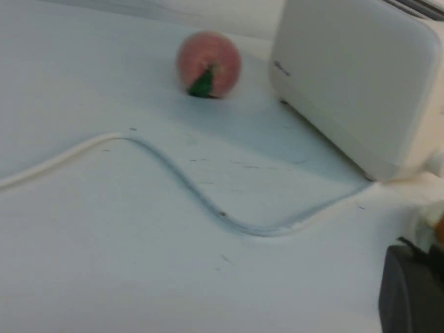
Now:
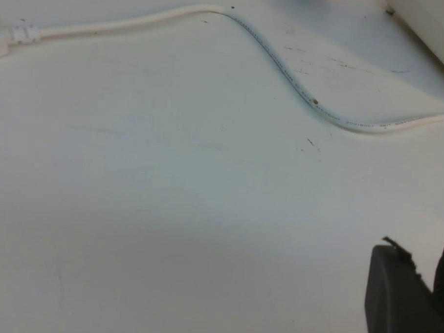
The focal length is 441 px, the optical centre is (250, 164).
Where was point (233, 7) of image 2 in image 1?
[133, 129]
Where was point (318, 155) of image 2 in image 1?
[231, 271]
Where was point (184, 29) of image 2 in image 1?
[85, 163]
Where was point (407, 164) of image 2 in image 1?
[317, 258]
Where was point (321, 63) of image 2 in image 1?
[225, 169]
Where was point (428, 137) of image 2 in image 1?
[333, 225]
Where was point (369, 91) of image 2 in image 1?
[274, 188]
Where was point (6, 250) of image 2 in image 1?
out of view
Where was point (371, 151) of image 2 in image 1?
[282, 253]
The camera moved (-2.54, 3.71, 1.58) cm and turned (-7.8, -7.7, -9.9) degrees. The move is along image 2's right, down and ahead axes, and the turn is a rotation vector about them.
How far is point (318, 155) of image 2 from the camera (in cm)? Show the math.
Same point in image 1: (231, 271)
Lens distortion: small
Corrected for the turn = (231, 271) rotated by (7.8, 7.7, 9.9) degrees = (277, 210)
Disparity in y = 210 - 155 = 55 px
Pixels from centre = 210 - 164 = 46 px
Depth = (focal length · move down - pixels from centre · move ahead) / disparity = (441 · 3.71 - 46 · 1.58) / 55 = (1636.11 - 72.68) / 55 = 1563.43 / 55 = 28.4 cm
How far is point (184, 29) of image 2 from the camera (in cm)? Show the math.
Same point in image 1: (85, 163)
Lens distortion: small
Corrected for the turn = (85, 163) rotated by (7.8, 7.7, 9.9) degrees = (155, 81)
Disparity in y = 81 - 29 = 52 px
Pixels from centre = 81 - 164 = -83 px
Depth = (focal length · move down - pixels from centre · move ahead) / disparity = (441 · 3.71 - (-83) · 1.58) / 52 = (1636.11 - (-131.14)) / 52 = 1767.25 / 52 = 34.0 cm
